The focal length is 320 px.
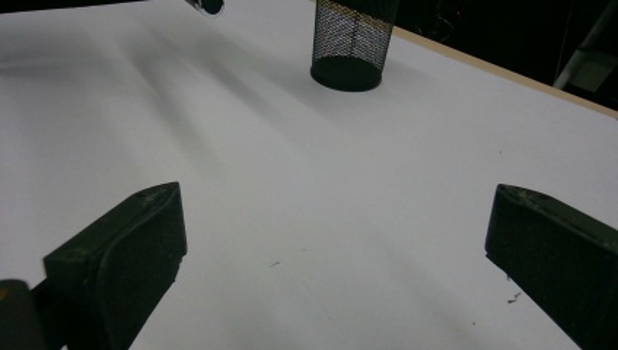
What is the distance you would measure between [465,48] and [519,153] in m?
1.672

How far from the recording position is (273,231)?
0.650 feet

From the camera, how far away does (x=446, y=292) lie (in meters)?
0.174

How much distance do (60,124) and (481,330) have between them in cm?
33.7

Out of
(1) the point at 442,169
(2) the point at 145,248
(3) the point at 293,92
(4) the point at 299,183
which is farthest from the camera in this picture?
(3) the point at 293,92

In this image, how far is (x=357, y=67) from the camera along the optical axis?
1.057 feet

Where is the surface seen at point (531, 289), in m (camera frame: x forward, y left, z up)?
(0.079, -0.056, -0.029)

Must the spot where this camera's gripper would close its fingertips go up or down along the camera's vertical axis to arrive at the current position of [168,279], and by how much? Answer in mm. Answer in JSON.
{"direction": "down", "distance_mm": 17}

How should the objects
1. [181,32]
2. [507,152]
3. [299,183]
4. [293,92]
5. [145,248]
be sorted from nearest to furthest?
[145,248], [299,183], [507,152], [293,92], [181,32]

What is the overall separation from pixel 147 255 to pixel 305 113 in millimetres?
250

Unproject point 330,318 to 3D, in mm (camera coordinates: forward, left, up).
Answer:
(160, -11, -72)

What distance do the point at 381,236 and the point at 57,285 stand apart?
17.3cm

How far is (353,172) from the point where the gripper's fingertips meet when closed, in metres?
0.134

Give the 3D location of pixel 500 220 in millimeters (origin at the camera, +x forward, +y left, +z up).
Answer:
(86, -53, -12)

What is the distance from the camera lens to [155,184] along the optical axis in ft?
0.725

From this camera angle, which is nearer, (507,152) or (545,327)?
(545,327)

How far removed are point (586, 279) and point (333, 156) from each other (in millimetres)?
197

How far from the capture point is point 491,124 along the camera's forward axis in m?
0.309

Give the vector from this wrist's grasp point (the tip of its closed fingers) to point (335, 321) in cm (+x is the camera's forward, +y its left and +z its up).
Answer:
(4.6, -0.5, -6.5)

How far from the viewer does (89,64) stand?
13.62 inches

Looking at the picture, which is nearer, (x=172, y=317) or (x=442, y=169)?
(x=172, y=317)

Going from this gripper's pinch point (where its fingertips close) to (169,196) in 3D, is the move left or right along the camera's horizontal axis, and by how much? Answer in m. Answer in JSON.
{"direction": "left", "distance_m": 0.042}

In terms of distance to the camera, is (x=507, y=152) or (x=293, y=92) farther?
(x=293, y=92)

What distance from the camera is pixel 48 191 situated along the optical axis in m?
0.209

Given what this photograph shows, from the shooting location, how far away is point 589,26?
4.319 ft

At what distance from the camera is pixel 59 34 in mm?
401

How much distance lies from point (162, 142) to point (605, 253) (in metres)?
0.266
